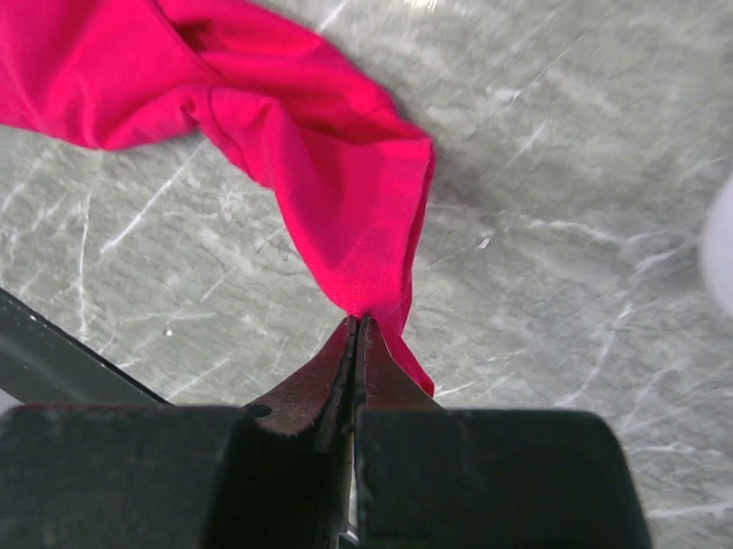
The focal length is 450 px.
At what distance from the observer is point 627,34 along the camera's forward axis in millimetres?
213

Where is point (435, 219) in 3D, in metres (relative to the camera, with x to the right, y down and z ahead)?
(0.036, -0.032, 0.272)

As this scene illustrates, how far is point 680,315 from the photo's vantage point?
0.834 ft

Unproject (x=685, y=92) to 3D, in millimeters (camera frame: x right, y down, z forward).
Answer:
(150, -87, 215)

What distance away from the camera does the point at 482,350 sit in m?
0.297

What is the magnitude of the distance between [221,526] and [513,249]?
254 mm

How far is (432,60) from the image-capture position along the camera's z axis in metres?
0.240

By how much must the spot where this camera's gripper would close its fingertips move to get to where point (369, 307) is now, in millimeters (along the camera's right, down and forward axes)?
(3, -5, 26)

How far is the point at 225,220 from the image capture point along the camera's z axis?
31.4 centimetres

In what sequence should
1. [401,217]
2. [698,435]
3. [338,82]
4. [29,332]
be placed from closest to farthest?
[401,217] → [338,82] → [698,435] → [29,332]

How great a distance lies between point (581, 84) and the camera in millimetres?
226

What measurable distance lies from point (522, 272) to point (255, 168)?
0.177 metres

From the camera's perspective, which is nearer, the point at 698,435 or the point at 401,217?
the point at 401,217

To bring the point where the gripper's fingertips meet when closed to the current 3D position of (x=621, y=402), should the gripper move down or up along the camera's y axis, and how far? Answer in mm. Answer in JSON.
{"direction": "down", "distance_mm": 64}

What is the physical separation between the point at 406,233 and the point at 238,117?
4.94 inches

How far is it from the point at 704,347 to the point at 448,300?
14.9cm

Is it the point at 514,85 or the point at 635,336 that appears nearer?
the point at 514,85

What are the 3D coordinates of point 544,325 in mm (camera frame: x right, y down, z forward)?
(105, 33, 279)

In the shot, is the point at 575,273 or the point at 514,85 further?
the point at 575,273

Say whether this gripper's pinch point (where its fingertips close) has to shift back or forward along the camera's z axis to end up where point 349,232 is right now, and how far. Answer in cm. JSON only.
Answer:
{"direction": "forward", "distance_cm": 8.1}

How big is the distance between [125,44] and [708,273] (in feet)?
1.181

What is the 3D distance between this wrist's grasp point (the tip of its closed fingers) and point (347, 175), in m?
0.128

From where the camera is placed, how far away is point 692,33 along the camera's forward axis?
207 mm

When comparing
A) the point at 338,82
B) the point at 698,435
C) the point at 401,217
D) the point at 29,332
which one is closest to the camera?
the point at 401,217

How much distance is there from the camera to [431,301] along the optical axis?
294 millimetres

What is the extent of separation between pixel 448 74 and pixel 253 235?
0.163 meters

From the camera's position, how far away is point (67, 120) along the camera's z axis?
0.969ft
